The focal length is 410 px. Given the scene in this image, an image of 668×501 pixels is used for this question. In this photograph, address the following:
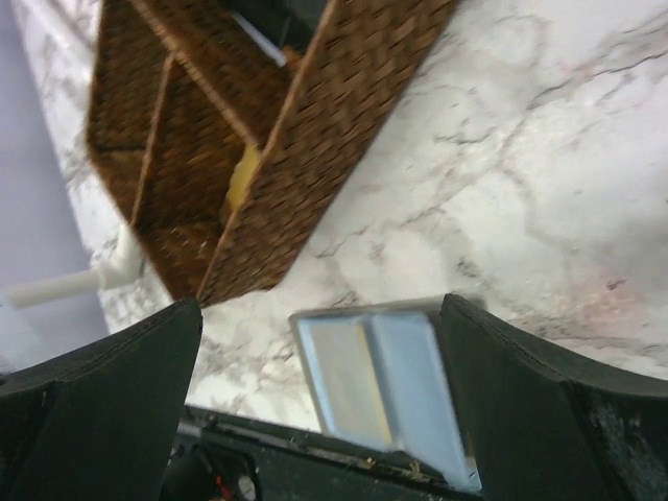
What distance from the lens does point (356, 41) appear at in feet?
0.576

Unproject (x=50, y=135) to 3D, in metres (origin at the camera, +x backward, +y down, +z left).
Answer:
(-0.681, -0.198, 0.481)

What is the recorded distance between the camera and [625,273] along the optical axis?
179mm

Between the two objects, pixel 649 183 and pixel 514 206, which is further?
pixel 514 206

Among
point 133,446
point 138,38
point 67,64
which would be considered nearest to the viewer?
point 133,446

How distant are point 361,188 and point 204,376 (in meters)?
0.320

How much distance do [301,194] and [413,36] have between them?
0.104m

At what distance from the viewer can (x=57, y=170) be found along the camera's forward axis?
26.85 inches

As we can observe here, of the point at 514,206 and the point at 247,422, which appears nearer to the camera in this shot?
the point at 514,206

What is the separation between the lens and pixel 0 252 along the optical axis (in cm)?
61.3

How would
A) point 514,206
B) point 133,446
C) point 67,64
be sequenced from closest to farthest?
point 133,446 < point 514,206 < point 67,64

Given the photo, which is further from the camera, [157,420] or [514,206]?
[514,206]

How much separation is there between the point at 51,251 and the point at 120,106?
44.3cm

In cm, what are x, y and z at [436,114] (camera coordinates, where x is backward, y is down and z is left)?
(-22.0, -7.5, -5.4)

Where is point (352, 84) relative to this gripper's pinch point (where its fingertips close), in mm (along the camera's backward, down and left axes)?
(-45, -100, -13)

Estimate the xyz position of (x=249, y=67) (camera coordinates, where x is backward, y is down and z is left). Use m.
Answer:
(-0.253, -0.115, 0.054)

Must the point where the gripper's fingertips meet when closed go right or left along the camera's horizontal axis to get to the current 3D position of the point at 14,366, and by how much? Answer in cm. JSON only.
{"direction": "left", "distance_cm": 13.7}

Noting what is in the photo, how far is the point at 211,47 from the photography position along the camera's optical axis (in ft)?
0.797

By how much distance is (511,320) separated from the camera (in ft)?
0.713

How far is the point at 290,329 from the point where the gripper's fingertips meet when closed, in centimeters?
20.0

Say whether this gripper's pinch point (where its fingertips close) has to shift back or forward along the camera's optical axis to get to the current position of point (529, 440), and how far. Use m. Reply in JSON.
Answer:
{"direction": "back", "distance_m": 0.067}

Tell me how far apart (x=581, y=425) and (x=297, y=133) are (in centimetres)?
16.8

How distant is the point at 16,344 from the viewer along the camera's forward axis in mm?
181

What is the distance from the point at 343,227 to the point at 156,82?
209 millimetres

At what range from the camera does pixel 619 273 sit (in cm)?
18.0

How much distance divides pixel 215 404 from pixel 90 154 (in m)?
0.292

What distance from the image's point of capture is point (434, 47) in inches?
8.38
